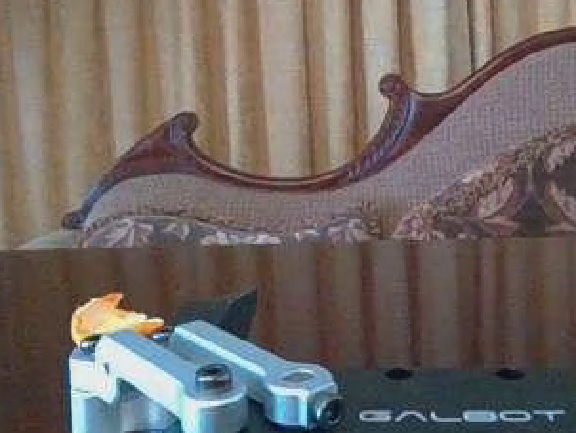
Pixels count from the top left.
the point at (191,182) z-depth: 2.02 metres
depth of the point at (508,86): 1.83 metres
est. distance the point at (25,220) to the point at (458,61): 1.58 metres
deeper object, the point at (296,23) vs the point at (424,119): the point at (296,23)
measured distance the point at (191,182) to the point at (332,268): 1.36 metres
